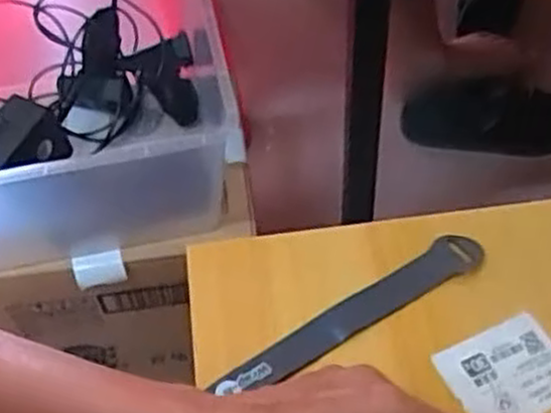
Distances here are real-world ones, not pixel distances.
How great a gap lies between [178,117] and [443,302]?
0.474 metres

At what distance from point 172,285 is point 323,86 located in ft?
1.936

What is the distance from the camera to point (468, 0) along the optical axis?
1.150m

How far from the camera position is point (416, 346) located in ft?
1.315

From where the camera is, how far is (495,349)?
0.396 meters

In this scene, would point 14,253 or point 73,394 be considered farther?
point 14,253

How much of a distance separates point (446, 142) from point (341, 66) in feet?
0.658

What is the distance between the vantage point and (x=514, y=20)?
1161mm

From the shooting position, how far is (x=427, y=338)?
15.88 inches

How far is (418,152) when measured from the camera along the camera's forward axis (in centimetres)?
123.1

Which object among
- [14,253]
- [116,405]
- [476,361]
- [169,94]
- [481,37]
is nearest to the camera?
[116,405]

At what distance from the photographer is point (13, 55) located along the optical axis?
82.1cm

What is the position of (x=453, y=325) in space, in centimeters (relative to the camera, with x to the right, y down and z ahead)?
(9.2, 6.2, 40.7)

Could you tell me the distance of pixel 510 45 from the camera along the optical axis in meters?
1.163

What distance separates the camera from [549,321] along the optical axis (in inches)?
15.88

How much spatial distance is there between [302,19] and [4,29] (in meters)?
0.576

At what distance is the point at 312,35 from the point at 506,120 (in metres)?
0.326

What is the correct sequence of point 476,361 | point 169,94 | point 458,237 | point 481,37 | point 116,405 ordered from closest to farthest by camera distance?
point 116,405, point 476,361, point 458,237, point 169,94, point 481,37

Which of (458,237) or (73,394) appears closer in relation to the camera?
(73,394)

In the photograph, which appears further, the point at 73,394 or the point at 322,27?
the point at 322,27

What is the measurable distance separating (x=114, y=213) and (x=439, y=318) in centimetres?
36.1

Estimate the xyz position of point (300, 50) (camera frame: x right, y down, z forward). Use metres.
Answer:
(0.039, -0.246, 1.252)

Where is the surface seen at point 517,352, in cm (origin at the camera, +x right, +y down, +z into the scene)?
(12.1, 7.3, 39.5)
